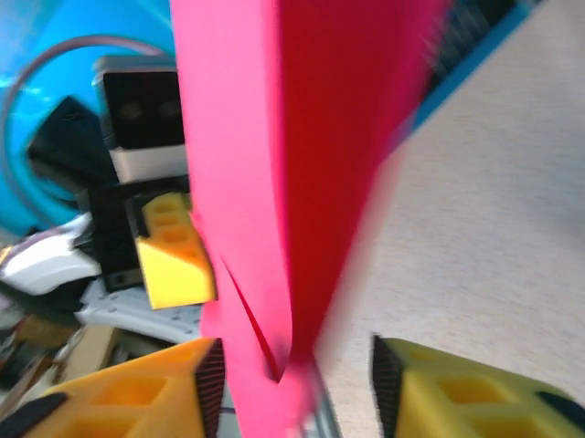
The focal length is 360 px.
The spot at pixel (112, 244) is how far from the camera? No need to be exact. Its depth is about 20 centimeters.
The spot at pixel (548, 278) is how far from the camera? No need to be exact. Its depth is about 38 centimeters.
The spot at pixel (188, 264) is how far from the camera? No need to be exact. Its depth is about 14 centimeters.
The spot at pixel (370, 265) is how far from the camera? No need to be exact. Its depth is about 59 centimeters.
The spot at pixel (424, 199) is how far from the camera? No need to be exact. Its depth is about 58 centimeters.
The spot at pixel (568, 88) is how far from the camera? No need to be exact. Its depth is about 49 centimeters.
